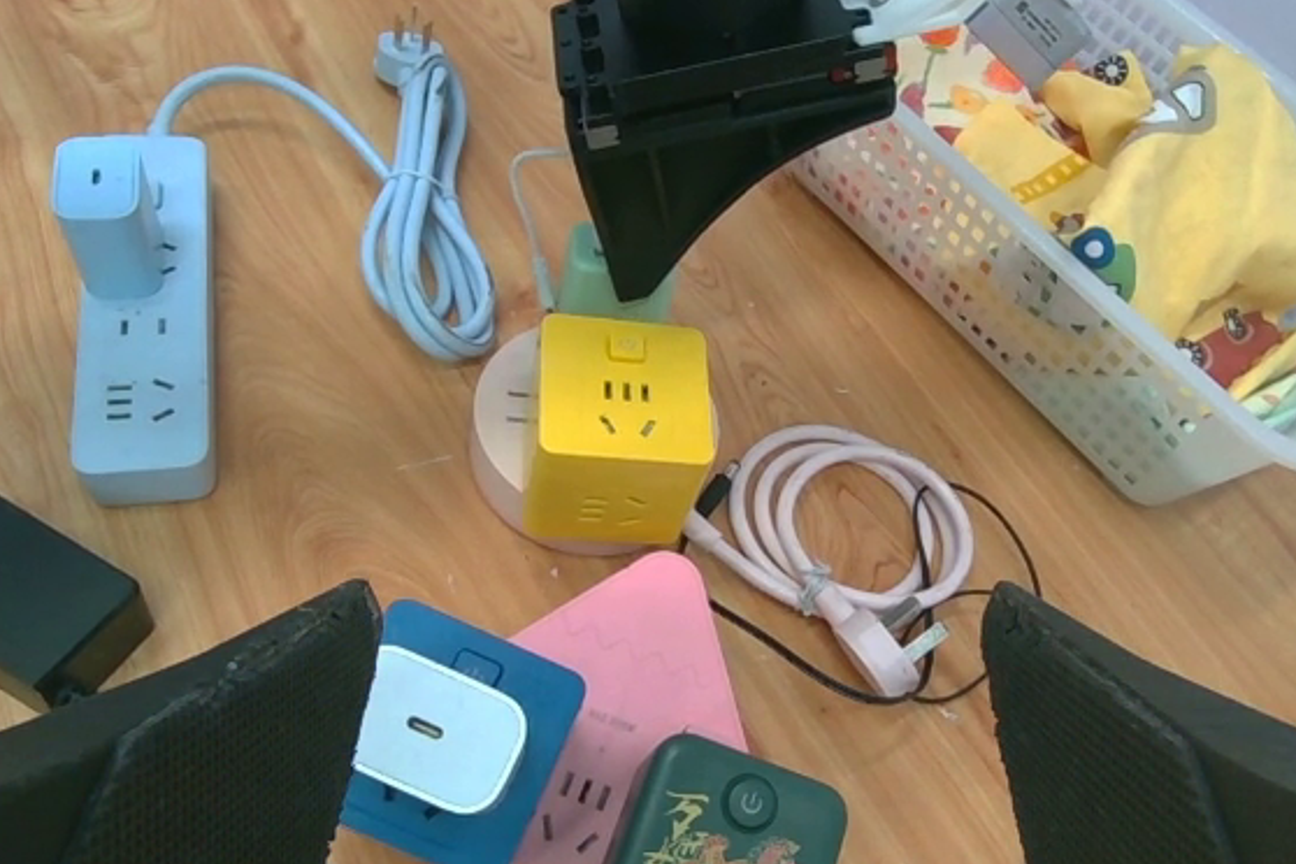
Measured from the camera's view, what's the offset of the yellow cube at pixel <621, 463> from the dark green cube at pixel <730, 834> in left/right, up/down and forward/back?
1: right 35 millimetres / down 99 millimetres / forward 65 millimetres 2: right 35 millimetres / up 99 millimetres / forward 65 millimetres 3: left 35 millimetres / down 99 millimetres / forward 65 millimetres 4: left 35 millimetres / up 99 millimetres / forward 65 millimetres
4: left 35 millimetres / up 99 millimetres / forward 65 millimetres
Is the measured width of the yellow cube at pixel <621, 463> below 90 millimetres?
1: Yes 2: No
1: Yes
